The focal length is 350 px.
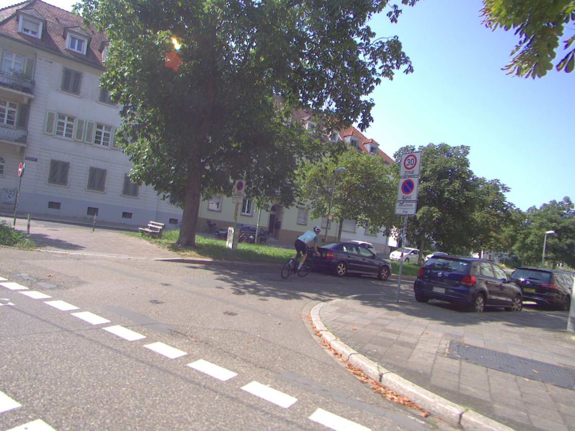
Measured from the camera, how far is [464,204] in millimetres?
25685

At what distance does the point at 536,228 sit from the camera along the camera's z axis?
1445 inches

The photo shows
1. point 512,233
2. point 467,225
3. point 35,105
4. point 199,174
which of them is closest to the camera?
point 199,174

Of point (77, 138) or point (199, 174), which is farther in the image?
point (77, 138)

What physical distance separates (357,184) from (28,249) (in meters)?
17.9

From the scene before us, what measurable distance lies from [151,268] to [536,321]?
31.6ft

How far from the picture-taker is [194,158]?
488 inches

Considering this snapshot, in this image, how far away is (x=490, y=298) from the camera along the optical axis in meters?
9.57

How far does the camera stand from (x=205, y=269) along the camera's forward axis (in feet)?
35.2

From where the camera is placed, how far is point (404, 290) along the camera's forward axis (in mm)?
12789

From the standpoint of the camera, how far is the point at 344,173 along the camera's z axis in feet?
67.5

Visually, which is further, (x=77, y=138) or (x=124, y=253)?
(x=77, y=138)

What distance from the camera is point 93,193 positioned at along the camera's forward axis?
86.9 feet

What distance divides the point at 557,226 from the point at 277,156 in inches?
1504

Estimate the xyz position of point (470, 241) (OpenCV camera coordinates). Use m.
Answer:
(14.13, 1.94, 28.27)

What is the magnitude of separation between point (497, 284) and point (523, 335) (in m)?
3.21

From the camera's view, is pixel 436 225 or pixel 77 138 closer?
pixel 77 138

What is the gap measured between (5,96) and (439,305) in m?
28.7

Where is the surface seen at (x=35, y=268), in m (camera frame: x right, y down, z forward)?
(-5.39, 1.09, 7.24)

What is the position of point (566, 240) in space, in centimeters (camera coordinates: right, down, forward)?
(3038, 270, 4050)

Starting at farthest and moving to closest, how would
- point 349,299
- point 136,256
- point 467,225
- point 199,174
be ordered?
point 467,225 > point 199,174 > point 136,256 > point 349,299

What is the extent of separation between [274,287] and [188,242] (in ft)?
22.3

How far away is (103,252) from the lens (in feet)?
37.1
